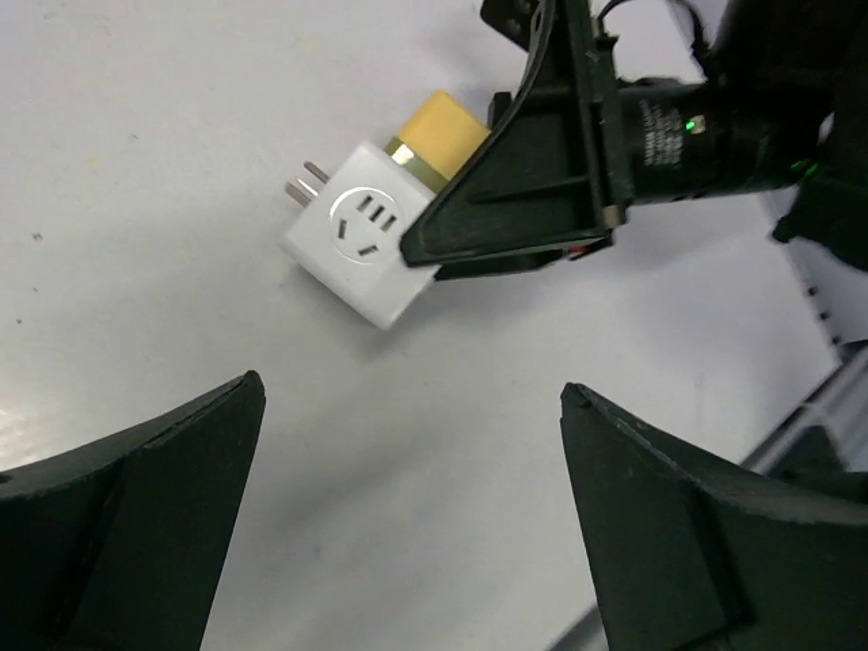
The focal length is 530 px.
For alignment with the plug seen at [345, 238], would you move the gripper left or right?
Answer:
Left
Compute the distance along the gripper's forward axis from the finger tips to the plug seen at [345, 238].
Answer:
Roughly 87 millimetres
